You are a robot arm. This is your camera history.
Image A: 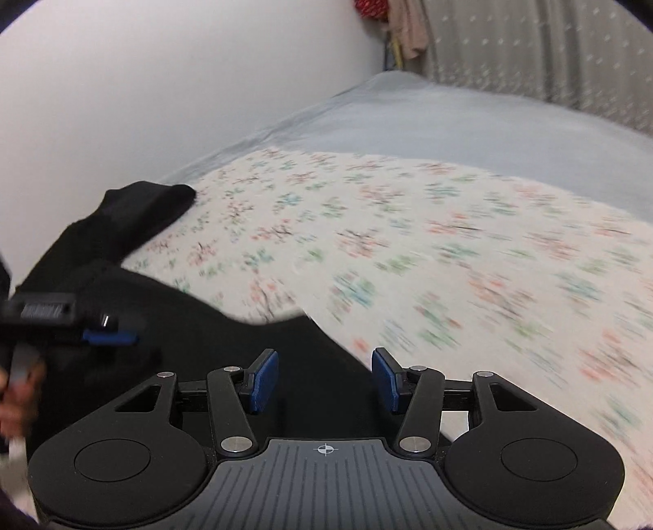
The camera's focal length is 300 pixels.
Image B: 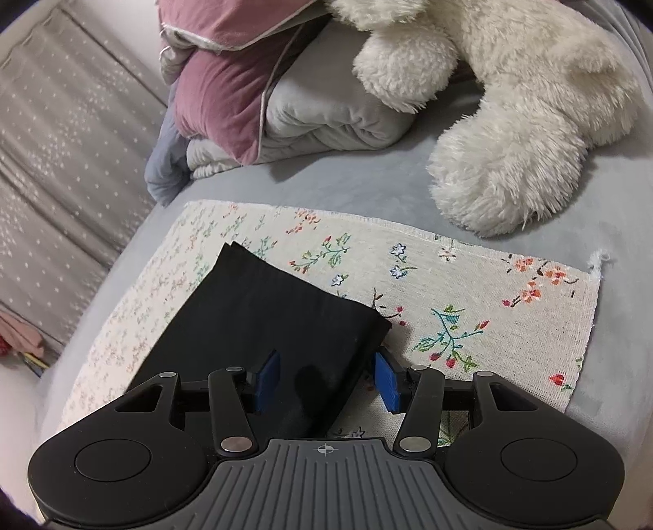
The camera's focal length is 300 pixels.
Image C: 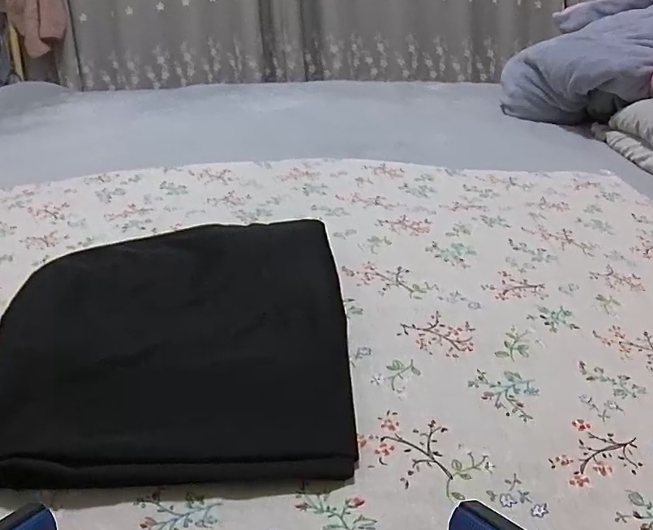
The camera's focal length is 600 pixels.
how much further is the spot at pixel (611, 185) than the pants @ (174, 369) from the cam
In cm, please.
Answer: roughly 33.2 cm
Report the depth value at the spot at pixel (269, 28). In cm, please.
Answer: roughly 207.9 cm
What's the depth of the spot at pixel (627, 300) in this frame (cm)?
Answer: roughly 40.5 cm
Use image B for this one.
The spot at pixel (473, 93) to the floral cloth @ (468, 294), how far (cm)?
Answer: roughly 20.5 cm
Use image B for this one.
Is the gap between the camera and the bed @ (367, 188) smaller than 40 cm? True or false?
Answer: true
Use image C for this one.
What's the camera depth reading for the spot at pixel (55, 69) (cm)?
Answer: roughly 214.6 cm
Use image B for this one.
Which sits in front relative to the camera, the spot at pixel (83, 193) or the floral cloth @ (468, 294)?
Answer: the floral cloth @ (468, 294)
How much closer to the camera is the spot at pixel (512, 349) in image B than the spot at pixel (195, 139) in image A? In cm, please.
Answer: 98.9 cm
